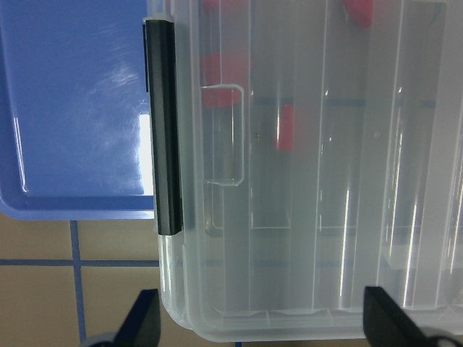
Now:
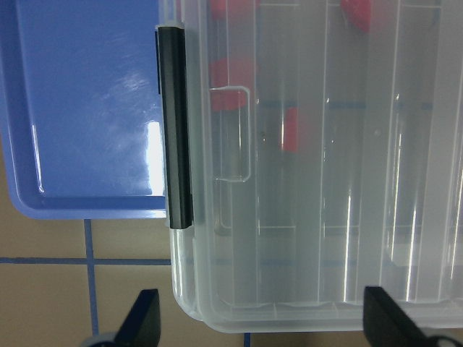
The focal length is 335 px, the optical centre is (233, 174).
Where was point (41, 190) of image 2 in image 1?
[24, 190]
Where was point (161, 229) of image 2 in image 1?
[150, 230]
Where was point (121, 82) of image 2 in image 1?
[109, 77]
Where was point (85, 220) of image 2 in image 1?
[71, 221]
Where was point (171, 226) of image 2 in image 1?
[160, 232]
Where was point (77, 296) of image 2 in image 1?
[63, 298]
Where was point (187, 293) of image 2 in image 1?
[176, 300]
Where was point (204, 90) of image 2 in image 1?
[195, 89]
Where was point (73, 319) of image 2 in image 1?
[60, 321]
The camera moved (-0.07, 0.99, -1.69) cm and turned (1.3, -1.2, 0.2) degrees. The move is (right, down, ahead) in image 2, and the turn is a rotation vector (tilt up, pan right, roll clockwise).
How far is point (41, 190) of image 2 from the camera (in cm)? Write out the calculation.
Match in image 1: (24, 190)
Lens distortion: small
With the camera's turn undone = (24, 190) rotated by (-1.3, 1.2, -0.2) degrees = (33, 198)
Shift in x = 33 − 41 = -8 px, too small to triangulate
Depth by eye ≈ 48.2 cm
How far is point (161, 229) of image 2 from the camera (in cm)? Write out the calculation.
Match in image 1: (150, 230)
Lens distortion: small
With the camera's turn undone = (150, 230) rotated by (-1.3, 1.2, -0.2) degrees = (157, 238)
Shift in y = 238 − 229 = 9 px, too small to triangulate
Depth by eye ≈ 50.0 cm
